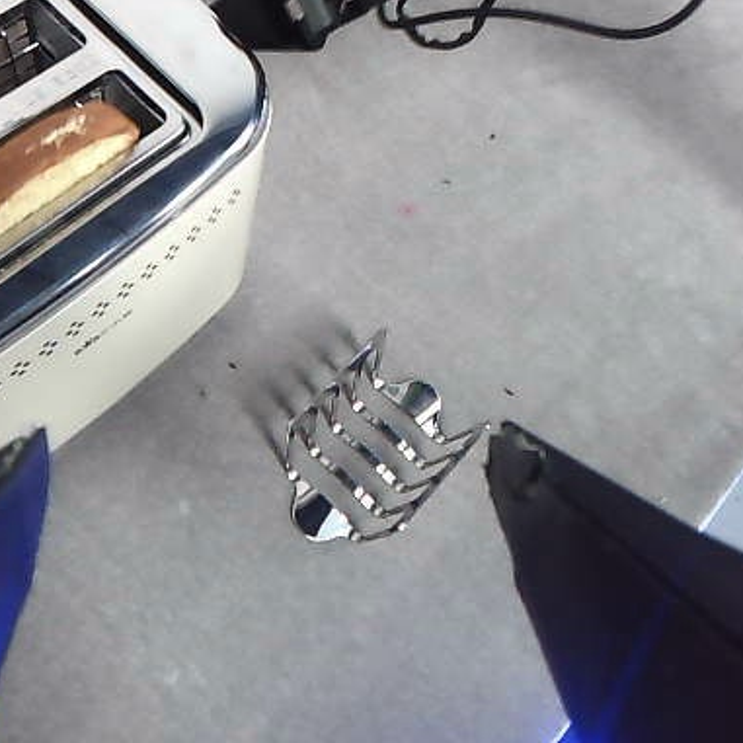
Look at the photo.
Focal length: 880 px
- Estimate how far the bread sits to the left or right of the gripper tips. Answer in mm.
- left: 92 millimeters
- Side offset from my fingertips to the rack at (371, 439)? Answer in mm.
- right: 57 millimeters
- The rack: how far in front of the fingers, along the direction the hand points? Answer in mm.
- 329 millimeters
